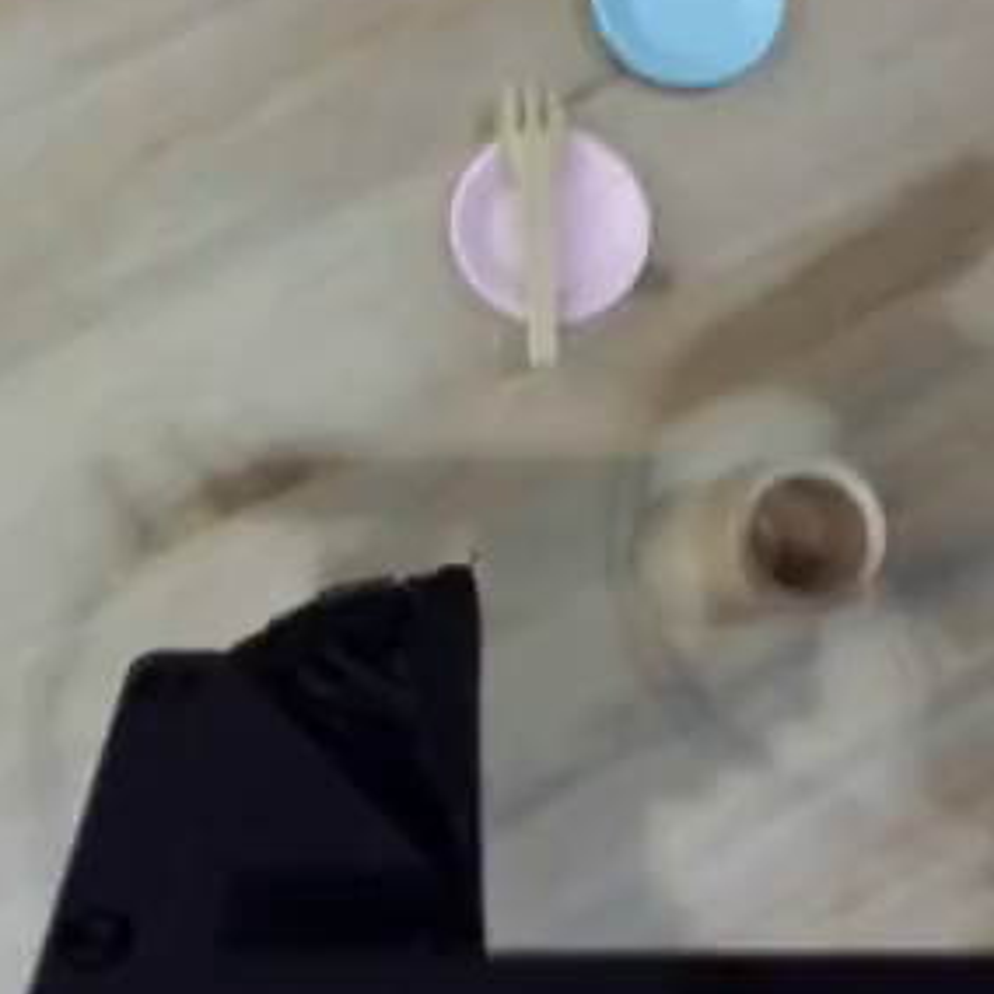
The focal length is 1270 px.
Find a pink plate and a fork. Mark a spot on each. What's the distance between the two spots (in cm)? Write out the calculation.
Pink plate: at (607, 208), depth ≈ 50.6 cm
Fork: at (537, 127), depth ≈ 50.1 cm
Gap across the image ≈ 4.1 cm
Depth gap = 50.6 - 50.1 = 0.5 cm
Straight-line distance = √(gap across the image² + depth gap²) = √(4.1² + 0.5²) = 4.1 cm
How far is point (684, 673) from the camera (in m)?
0.504
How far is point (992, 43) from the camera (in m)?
0.531
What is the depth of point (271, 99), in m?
0.505
